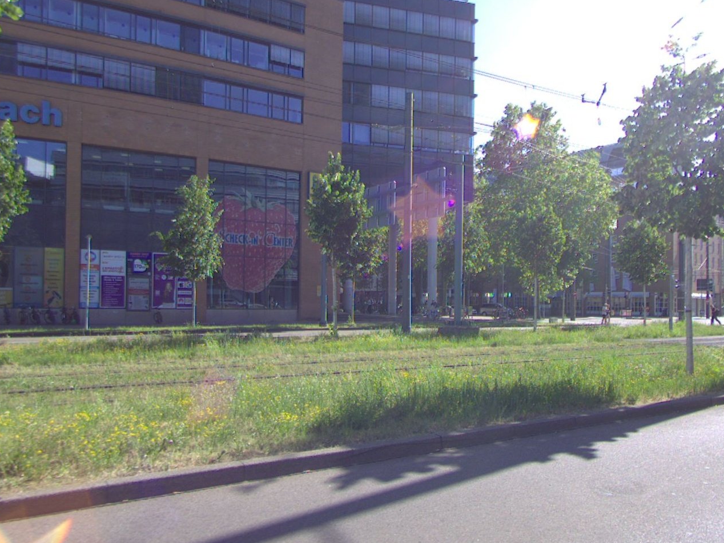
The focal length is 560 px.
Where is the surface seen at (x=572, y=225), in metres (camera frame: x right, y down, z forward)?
(19.60, -4.10, 53.28)

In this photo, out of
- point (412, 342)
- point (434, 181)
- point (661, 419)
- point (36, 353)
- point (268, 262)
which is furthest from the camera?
point (268, 262)

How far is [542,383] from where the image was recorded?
824cm

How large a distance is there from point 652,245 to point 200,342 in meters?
28.5

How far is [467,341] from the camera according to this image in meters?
20.0

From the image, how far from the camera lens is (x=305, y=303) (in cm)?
4056

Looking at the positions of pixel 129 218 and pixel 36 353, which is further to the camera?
pixel 129 218

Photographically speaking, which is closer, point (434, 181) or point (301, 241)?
point (434, 181)

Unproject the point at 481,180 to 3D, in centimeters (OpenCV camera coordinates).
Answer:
(1371, -1007, 6562)

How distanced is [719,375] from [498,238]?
45.9 m

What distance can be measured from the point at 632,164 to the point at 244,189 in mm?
31007

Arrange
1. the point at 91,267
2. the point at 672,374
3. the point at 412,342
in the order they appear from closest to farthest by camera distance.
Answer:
the point at 672,374
the point at 412,342
the point at 91,267

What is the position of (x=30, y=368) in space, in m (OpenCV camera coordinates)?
(-6.72, 1.89, 11.10)

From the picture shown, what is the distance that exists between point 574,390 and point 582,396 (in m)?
0.12

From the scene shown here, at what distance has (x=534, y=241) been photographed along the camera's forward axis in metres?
25.7

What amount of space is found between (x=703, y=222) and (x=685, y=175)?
101 centimetres

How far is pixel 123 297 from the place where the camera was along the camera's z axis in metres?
34.5

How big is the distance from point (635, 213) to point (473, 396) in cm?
548

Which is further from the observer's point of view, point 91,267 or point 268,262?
point 268,262

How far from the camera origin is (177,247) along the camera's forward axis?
92.5 feet

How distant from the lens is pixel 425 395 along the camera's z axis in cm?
687

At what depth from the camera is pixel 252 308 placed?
38.7 m

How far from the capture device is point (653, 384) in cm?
838
